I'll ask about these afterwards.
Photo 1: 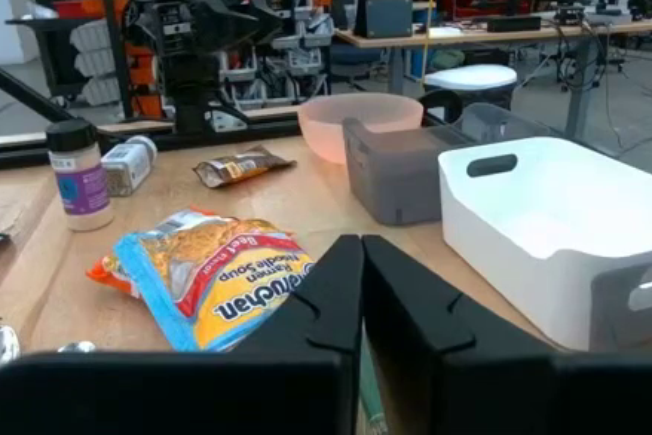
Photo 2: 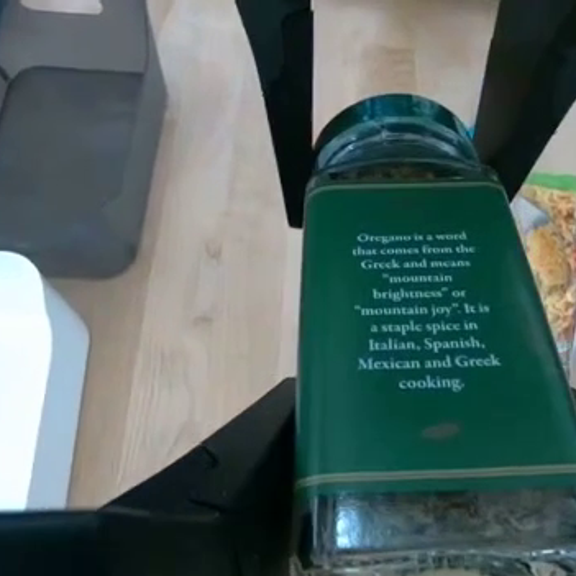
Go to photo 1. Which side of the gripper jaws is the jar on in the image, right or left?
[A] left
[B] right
[A] left
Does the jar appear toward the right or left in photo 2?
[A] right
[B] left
[A] right
